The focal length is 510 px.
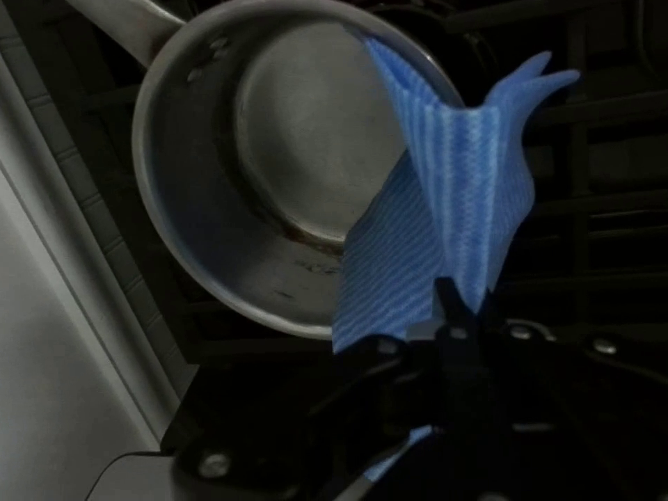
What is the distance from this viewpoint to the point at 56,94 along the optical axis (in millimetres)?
321

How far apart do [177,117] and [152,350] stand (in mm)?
332

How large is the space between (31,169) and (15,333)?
0.410ft

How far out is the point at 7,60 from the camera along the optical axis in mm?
389

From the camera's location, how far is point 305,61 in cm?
26.9

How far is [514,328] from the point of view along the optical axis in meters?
0.127

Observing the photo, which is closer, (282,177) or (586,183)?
(586,183)

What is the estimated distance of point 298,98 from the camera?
0.921ft

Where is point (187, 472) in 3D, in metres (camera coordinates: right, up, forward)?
(-0.023, -0.036, 0.084)

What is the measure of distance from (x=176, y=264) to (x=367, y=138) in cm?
17.3

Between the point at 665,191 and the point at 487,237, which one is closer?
the point at 487,237

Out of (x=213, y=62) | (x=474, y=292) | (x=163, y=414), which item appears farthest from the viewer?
(x=163, y=414)

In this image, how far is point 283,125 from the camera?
289 mm

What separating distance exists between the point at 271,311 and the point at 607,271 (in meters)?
0.194

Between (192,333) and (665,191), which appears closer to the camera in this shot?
(665,191)

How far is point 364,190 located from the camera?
0.973 ft

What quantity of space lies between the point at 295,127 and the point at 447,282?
163mm

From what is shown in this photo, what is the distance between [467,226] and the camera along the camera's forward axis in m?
0.159

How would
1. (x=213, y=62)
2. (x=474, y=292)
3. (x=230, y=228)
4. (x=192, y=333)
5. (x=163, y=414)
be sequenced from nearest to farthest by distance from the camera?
(x=474, y=292)
(x=213, y=62)
(x=230, y=228)
(x=192, y=333)
(x=163, y=414)

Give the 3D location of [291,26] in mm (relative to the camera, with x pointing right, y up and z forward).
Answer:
(-21, 112, 258)

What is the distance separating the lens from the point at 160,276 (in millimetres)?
377

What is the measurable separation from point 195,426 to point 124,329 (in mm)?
136

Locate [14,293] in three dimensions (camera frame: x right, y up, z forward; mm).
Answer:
(-241, -33, 405)
